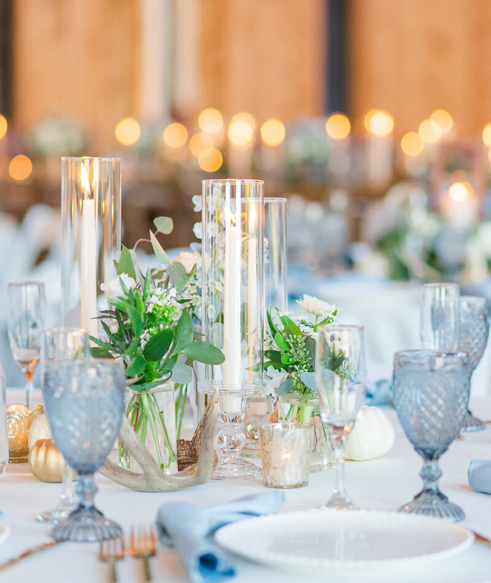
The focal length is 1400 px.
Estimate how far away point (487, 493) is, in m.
1.603
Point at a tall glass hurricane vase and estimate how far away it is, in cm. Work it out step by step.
Position in the image: (232, 307)
Edge pixels: (232, 180), (232, 477)
Apparent size = 477 − 180 = 297 px
True size ≈ 35.7 cm
Depth = focal length × true size / apparent size = 1400 × 35.7 / 297 = 168.3 cm
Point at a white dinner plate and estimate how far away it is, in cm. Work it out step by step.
Position in the image: (344, 539)
Edge pixels: (215, 539), (472, 539)
Apparent size = 472 − 215 = 257 px
True size ≈ 25.7 cm
Depth = focal length × true size / apparent size = 1400 × 25.7 / 257 = 140.0 cm
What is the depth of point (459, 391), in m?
1.484
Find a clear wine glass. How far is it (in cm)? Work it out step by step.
Position in the image: (56, 353)
Edge pixels: (56, 523), (65, 328)
Apparent size = √((65 − 56)² + (523 − 328)²) = 195 px
True size ≈ 20.6 cm
Depth = focal length × true size / apparent size = 1400 × 20.6 / 195 = 147.9 cm
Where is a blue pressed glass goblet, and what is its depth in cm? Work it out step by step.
Position in the image: (85, 434)
Edge pixels: (83, 361), (86, 540)
Apparent size = √((86 − 83)² + (540 − 361)²) = 179 px
True size ≈ 18.0 cm
Depth = focal length × true size / apparent size = 1400 × 18.0 / 179 = 140.8 cm
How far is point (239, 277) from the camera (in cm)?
168.6
